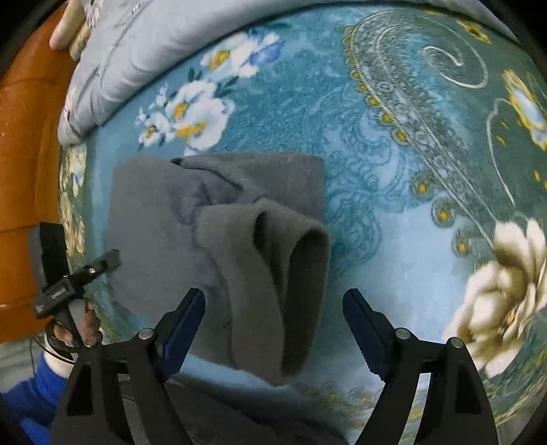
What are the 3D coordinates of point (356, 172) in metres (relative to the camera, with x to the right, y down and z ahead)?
(0.056, -0.042, 0.127)

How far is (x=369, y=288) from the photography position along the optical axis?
13.2 cm

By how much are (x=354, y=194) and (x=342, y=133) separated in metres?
0.04

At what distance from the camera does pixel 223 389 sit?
21.9cm

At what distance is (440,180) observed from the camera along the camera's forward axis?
10.3 centimetres

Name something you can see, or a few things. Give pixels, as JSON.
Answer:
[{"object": "folded grey garment", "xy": [219, 219]}]

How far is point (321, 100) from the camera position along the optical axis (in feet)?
0.42

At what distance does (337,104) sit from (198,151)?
13.3 centimetres

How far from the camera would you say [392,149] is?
0.11m

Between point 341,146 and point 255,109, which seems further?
point 255,109

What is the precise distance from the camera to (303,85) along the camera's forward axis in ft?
0.43

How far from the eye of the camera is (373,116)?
115mm

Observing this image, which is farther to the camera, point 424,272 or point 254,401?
point 254,401

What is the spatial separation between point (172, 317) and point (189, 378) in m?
0.27

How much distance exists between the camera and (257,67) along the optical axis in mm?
145

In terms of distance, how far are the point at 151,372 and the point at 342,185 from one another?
0.471ft

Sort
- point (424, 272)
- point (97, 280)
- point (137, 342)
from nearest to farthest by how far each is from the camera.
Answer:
1. point (137, 342)
2. point (424, 272)
3. point (97, 280)

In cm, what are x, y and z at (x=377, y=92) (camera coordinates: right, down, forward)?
(7.5, -10.2, 11.1)
